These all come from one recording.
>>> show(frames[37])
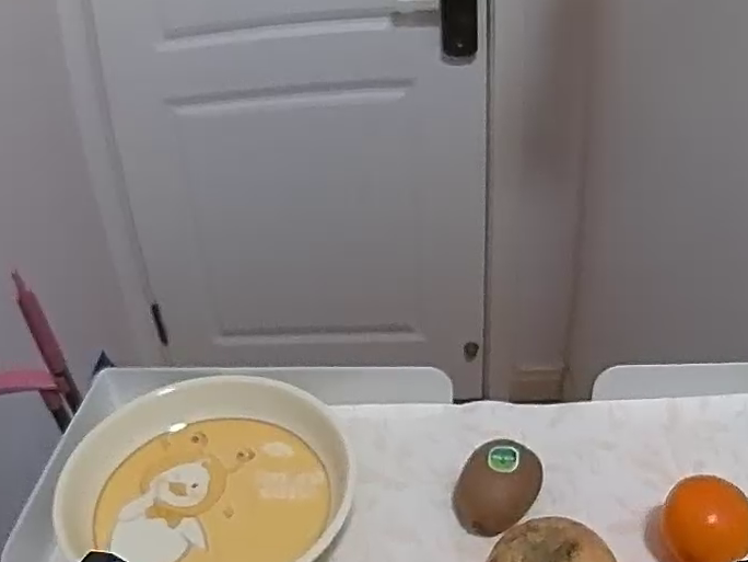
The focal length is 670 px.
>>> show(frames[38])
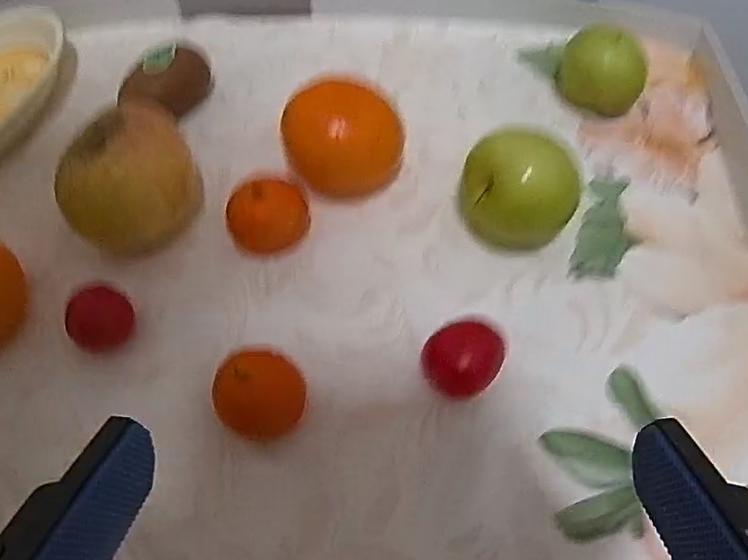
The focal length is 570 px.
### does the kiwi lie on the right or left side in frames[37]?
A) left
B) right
B

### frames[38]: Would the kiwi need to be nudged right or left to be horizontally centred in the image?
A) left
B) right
B

